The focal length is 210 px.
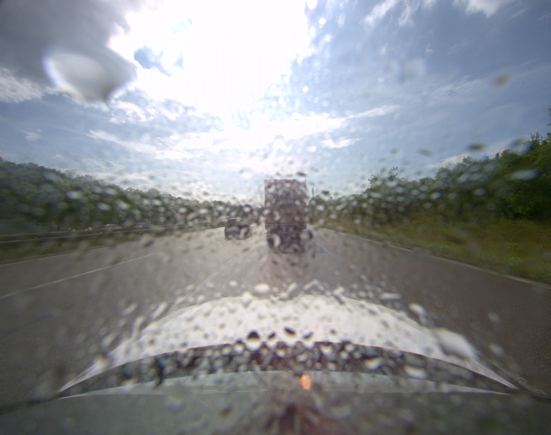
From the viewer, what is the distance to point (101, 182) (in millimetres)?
48251

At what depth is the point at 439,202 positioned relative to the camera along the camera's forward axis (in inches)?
691

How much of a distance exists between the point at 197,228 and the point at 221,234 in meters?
17.3

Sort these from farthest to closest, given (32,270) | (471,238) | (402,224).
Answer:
1. (402,224)
2. (471,238)
3. (32,270)

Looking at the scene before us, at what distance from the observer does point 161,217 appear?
222 ft

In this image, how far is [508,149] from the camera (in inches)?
561

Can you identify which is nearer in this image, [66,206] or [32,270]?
[32,270]

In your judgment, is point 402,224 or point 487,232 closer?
point 487,232

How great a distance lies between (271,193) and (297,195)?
1610 mm

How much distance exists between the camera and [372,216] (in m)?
27.7

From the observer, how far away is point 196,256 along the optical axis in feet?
27.3

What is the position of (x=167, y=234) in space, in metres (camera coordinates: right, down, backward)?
(-10.29, 1.68, -19.03)

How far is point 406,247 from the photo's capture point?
9581mm

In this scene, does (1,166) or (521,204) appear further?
(1,166)

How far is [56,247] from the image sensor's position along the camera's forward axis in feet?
33.2

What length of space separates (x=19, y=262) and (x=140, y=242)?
209 inches

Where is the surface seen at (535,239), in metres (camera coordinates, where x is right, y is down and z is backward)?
(12.10, 1.07, -9.72)

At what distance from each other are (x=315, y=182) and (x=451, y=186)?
1184 centimetres

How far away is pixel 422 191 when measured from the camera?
22948 millimetres

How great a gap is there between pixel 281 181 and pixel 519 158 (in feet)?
44.8

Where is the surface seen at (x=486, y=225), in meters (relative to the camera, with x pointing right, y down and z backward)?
(12.87, 0.57, -12.80)

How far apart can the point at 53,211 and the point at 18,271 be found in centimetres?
4364

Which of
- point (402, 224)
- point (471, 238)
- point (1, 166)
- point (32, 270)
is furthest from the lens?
point (1, 166)
